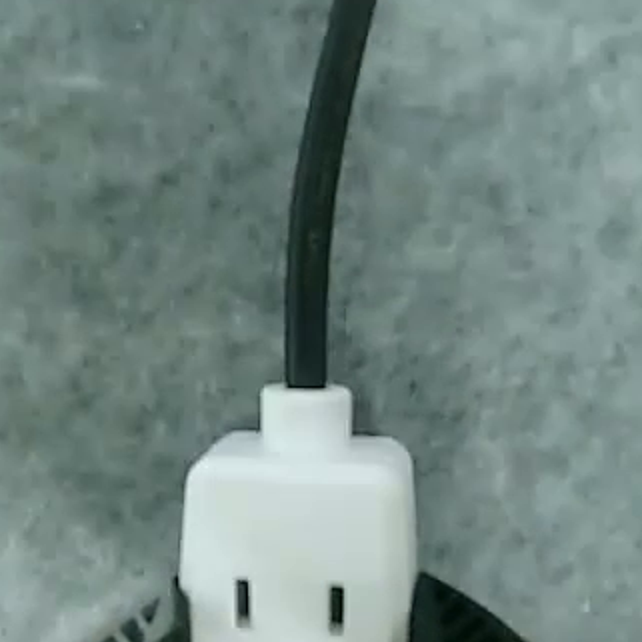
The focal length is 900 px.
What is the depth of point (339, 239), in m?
0.120
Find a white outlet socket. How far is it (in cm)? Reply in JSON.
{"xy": [297, 543], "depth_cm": 10.9}
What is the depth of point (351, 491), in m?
0.107
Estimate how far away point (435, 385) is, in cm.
12.4
